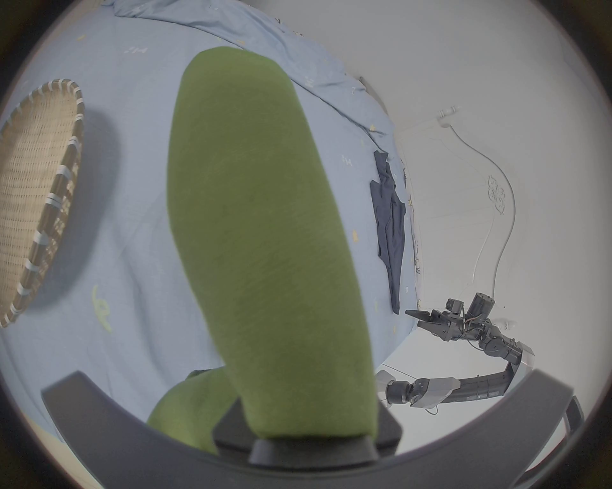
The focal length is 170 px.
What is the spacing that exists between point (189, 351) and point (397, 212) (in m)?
0.858

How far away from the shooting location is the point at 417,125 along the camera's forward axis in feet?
3.011

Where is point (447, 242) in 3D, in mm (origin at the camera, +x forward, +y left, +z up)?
(770, -815, 9)

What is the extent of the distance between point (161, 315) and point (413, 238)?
3.719ft

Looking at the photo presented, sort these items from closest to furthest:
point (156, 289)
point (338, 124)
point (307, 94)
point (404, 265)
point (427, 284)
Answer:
point (156, 289), point (307, 94), point (338, 124), point (404, 265), point (427, 284)

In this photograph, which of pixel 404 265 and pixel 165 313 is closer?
pixel 165 313

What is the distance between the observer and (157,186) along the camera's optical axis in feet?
0.517

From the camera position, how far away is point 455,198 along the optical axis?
74.1 centimetres

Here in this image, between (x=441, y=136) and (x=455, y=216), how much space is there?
58.1 cm

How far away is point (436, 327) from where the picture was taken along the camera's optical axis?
0.276 m

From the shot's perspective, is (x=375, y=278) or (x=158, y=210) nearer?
(x=158, y=210)

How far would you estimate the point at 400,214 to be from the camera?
2.428 ft

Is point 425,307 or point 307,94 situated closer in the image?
point 307,94

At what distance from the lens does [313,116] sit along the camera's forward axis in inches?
15.64

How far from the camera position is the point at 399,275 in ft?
2.086

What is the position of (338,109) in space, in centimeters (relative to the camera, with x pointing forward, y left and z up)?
(49.4, -12.1, 49.6)

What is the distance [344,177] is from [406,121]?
1.206 m

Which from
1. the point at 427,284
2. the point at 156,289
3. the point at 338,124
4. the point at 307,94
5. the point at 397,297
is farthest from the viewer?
the point at 427,284

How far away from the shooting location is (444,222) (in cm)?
78.8

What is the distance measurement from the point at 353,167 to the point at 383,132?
41.7cm

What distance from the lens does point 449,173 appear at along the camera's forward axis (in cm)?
76.4

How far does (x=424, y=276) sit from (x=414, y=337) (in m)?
0.370

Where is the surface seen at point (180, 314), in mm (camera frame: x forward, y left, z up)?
(162, 152, -85)
